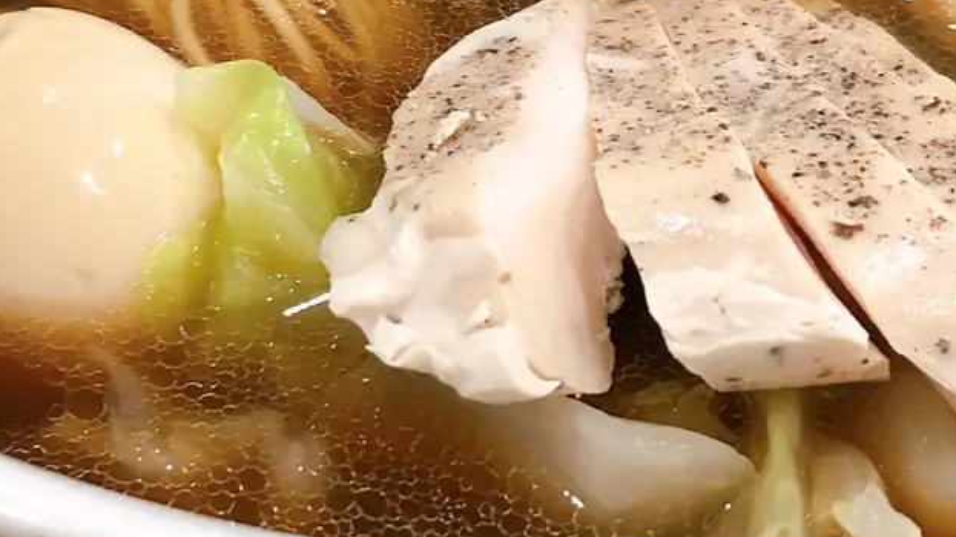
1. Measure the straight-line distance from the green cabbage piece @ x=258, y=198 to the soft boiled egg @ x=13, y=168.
It's about 2.9 cm.
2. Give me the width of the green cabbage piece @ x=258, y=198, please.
My estimate is 2.4 cm.
